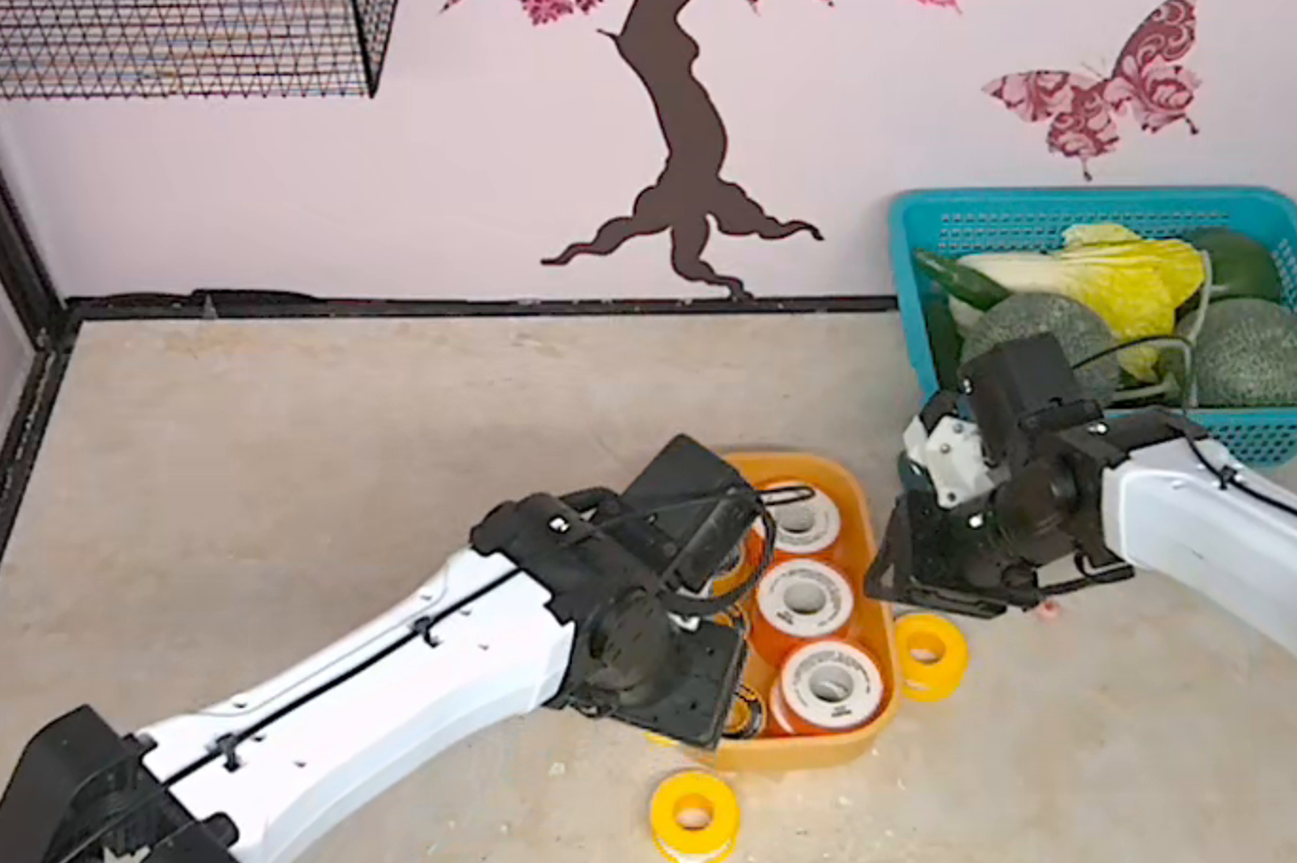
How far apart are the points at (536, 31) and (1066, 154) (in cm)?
46.2
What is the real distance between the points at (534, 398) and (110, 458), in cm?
35.2
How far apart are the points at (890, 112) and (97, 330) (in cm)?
72.0
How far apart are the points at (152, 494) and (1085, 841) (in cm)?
75.4
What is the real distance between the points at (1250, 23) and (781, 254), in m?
0.419
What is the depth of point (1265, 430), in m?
1.055
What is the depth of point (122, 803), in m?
0.494
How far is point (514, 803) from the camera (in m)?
0.940
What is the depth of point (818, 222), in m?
1.238
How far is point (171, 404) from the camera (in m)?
1.178
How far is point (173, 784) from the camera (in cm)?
46.8
